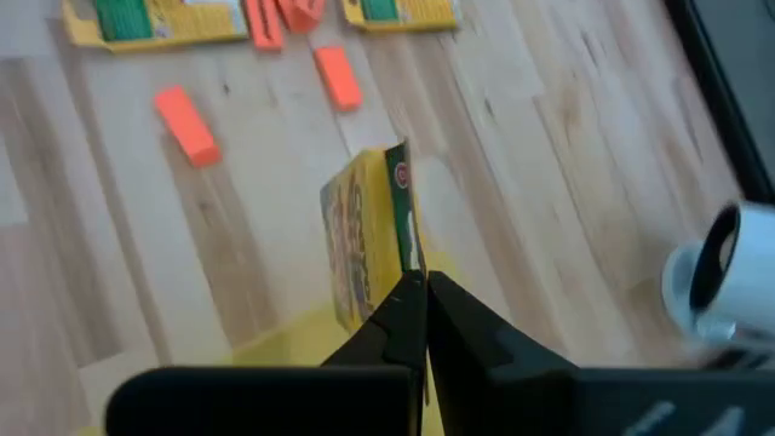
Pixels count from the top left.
the orange eraser at x=184, y=121 max extent (cm) ... 6.0
the orange eraser at x=184, y=121 width (cm) ... 2.2
Euclidean distance the orange eraser at x=184, y=121 to the box at x=160, y=23 (cm) ... 7.8
the box at x=160, y=23 depth (cm) ... 28.7
the orange eraser at x=184, y=121 distance to camera (cm) ... 27.9
